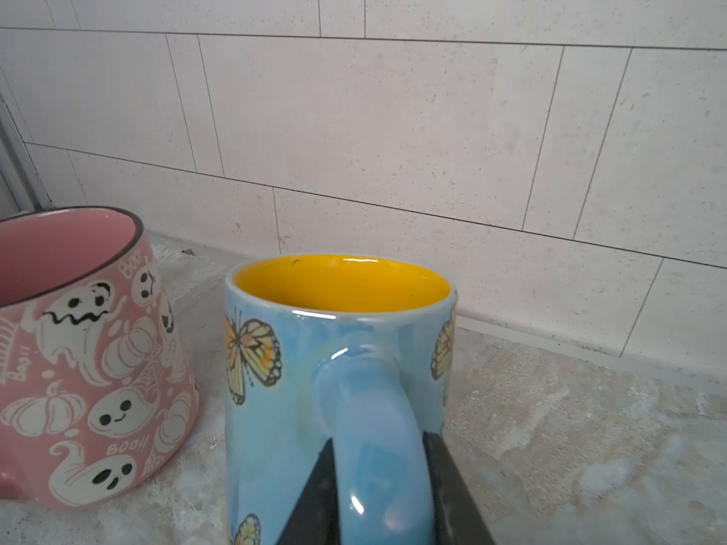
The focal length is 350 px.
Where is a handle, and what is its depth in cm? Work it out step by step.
Location: (364, 408)
Edge pixels: (334, 456), (421, 440)
Size in the image = √((421 − 334)² + (456 − 440)²) = 88 px
Actual size ≈ 1.8 cm
Distance = focal length × actual size ÷ size in the image = 350 × 1.8 ÷ 88 = 7.2 cm
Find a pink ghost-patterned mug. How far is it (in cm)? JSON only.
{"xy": [38, 338], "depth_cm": 12.9}
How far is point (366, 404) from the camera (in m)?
0.079
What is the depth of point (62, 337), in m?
0.134
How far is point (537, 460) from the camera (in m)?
0.202
